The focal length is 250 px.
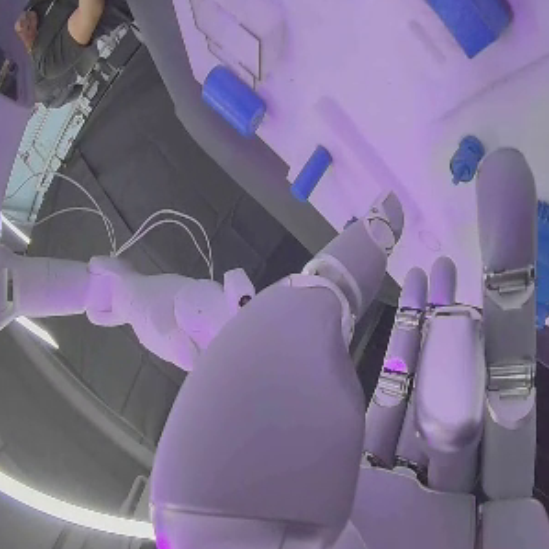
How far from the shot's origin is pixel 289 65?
0.162 m

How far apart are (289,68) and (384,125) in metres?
0.081

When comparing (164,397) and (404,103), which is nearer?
(404,103)

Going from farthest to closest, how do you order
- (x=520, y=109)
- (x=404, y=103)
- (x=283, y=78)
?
(x=283, y=78), (x=404, y=103), (x=520, y=109)

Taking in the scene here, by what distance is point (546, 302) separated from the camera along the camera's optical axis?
0.084 metres

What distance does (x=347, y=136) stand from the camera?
169mm

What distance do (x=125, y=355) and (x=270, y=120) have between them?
48.04 inches

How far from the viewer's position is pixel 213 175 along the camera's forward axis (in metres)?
1.233

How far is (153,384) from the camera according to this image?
45.70 inches

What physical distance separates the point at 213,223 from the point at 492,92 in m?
1.217

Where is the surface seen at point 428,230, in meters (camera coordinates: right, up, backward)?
(0.117, 0.031, -0.169)

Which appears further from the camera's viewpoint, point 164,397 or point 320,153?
point 164,397

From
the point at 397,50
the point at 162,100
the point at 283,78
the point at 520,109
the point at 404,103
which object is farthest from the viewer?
the point at 162,100

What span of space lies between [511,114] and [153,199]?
1332 millimetres

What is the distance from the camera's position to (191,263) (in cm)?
119.9

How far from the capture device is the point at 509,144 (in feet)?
0.236

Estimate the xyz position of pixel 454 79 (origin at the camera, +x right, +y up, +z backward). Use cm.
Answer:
(6.6, 6.8, -7.4)

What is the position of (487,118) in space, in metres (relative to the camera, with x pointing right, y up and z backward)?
(0.085, 0.059, -0.074)

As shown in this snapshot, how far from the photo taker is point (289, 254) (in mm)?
1111

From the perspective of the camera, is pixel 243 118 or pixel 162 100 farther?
pixel 162 100

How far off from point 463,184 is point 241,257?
3.544ft

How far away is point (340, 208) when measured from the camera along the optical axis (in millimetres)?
263

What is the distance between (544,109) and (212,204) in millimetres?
1257
